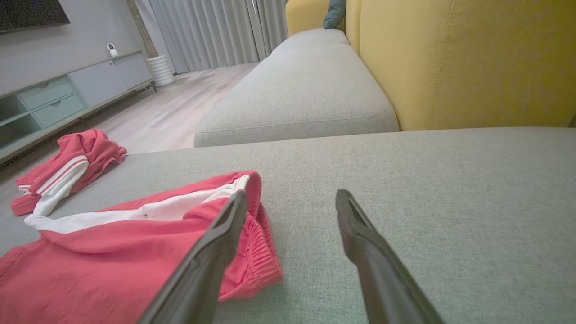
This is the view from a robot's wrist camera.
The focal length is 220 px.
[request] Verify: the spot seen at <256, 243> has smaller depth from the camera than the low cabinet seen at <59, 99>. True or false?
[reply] true
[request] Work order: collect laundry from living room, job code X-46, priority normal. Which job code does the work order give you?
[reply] The job code is X-46.
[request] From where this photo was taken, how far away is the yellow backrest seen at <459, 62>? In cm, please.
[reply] about 38 centimeters
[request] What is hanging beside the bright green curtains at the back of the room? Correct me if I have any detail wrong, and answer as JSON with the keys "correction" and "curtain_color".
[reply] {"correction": "The curtains at the back are not bright green.", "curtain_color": "grey"}
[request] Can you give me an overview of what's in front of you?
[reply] I'm looking across a grey-green upholstered sofa with a yellow back, and a red garment with white stripes lies on the seat to the left. Beyond it are a light wooden floor, a low cabinet along the left wall and grey curtains at the back. The two dark fingers of my gripper are open in the foreground.
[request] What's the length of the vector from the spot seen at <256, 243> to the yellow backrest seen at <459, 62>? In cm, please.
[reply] about 47 centimeters
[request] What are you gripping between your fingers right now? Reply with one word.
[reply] Nothing
